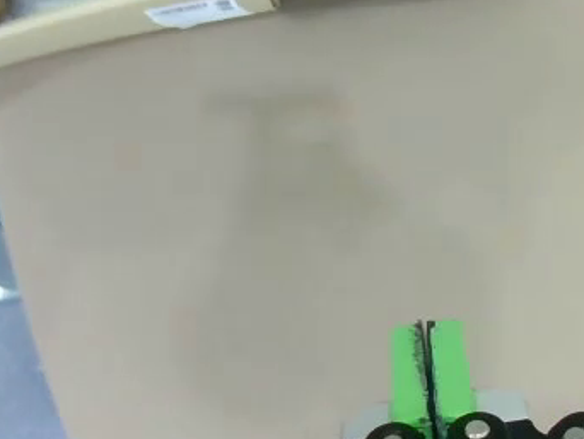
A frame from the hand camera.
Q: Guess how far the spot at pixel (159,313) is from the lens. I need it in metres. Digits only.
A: 0.446
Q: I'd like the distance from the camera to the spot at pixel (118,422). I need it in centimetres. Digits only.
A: 46.7
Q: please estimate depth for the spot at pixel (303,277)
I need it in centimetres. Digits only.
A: 43.3
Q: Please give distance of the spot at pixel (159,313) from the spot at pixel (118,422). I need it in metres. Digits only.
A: 0.105
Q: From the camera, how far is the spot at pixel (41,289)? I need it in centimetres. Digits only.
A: 44.9
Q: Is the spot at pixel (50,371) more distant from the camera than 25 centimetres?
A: yes
